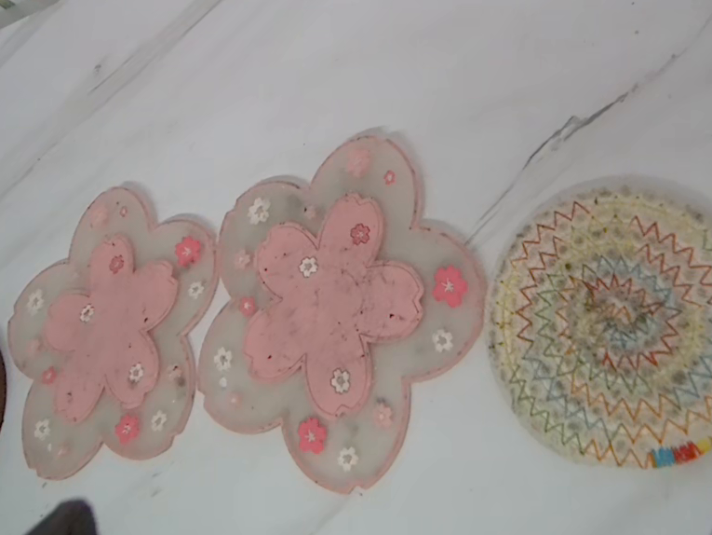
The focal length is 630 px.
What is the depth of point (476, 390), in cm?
26.4
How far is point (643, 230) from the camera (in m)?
0.25
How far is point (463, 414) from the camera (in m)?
0.26
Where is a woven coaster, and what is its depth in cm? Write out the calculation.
Location: (630, 330)
Opposite edges: (547, 447), (701, 205)
Size in pixels = √((701 - 547)² + (447 - 205)²) = 287 px
Actual size ≈ 10.8 cm
Distance from the camera = focal length × actual size / size in pixels = 630 × 10.8 / 287 = 23.7 cm
